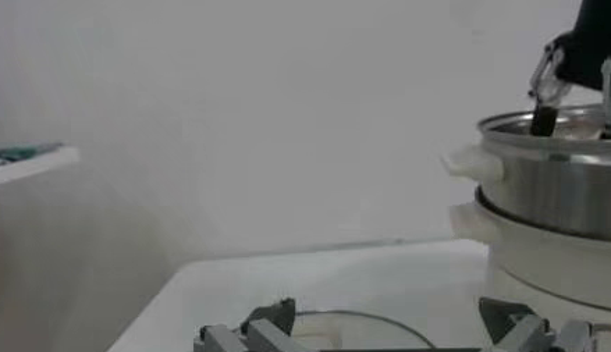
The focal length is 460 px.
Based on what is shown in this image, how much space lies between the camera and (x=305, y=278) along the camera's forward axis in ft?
2.148

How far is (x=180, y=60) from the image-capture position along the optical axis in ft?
2.382

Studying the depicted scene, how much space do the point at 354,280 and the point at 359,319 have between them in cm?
11.6

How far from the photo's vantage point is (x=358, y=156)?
0.728 m

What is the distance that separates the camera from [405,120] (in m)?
0.708

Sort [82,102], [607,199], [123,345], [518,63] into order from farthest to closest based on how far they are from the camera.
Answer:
[82,102], [518,63], [123,345], [607,199]

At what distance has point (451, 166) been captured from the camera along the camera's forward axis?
1.294ft

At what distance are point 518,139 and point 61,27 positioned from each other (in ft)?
2.231

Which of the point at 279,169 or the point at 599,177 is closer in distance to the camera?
the point at 599,177

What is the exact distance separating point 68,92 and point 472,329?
26.62 inches

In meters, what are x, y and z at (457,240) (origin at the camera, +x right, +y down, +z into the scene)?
(0.250, 0.105, 0.725)

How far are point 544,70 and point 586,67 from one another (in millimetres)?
41

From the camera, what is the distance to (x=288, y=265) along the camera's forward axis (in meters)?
0.714

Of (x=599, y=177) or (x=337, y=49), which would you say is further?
(x=337, y=49)

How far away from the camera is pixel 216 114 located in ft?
2.422

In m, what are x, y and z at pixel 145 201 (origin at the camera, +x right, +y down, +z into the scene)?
(-0.257, 0.042, 0.781)

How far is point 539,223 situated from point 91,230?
710mm

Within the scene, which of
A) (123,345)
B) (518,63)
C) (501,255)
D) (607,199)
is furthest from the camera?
(518,63)

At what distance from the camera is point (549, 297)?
0.346m

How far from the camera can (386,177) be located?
2.397 feet

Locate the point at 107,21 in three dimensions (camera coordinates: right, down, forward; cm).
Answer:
(-28.8, -22.6, 72.6)

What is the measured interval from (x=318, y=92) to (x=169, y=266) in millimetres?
386

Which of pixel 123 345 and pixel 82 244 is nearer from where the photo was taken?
pixel 123 345
